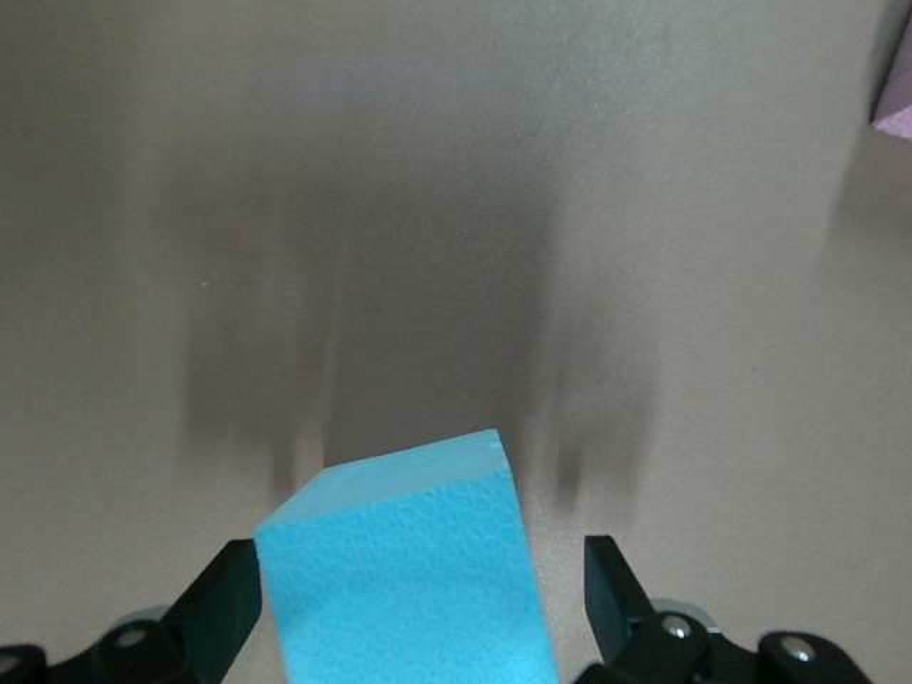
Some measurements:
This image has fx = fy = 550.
Question: Would shifting the blue block @ <396, 563> to the right, in the camera's view, reduce its clearance from the pink block @ <888, 121>?
Answer: yes

Question: Turning the image 90 degrees clockwise, in which half would the pink block @ <888, 121> land, top or bottom?
Answer: bottom

Question: If the camera may only move in a straight line, which of the pink block @ <888, 121> or the blue block @ <396, 563> is the longer trip to bump?
Answer: the pink block

